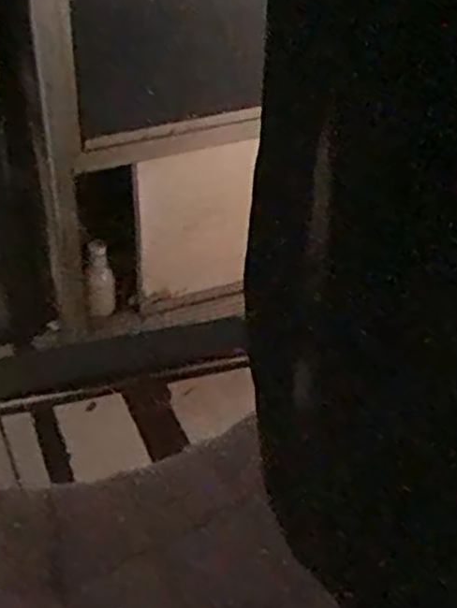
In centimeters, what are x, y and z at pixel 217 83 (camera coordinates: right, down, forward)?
(-1.5, -30.8, 100.0)

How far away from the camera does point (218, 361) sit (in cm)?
60.6

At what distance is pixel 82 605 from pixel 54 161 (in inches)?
22.64

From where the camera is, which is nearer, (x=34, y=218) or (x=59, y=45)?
(x=59, y=45)

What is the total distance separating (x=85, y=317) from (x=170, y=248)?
18.4cm

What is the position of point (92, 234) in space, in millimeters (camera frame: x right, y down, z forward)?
(-216, -112, 1156)

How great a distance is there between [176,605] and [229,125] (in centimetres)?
67.4

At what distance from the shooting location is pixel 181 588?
0.64 m

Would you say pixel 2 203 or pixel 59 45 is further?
pixel 2 203

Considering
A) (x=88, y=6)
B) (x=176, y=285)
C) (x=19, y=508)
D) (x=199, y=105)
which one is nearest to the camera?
(x=19, y=508)

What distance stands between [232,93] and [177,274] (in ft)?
1.14

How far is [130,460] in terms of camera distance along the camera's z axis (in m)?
1.29

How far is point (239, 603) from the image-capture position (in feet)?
2.13

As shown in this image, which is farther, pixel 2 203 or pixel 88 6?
pixel 2 203

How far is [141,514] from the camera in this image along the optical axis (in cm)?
66.1

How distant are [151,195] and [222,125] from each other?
0.527 feet

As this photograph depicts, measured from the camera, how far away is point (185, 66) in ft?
3.12

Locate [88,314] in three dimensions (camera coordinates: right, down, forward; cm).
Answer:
(-23.5, 1.5, 123.6)

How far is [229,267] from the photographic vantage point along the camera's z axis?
1284 mm

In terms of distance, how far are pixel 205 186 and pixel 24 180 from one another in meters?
0.34

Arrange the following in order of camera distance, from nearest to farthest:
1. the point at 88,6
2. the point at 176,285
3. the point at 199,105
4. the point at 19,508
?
the point at 19,508 → the point at 88,6 → the point at 199,105 → the point at 176,285

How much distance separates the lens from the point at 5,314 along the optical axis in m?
1.47

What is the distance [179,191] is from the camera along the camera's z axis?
116.1 centimetres
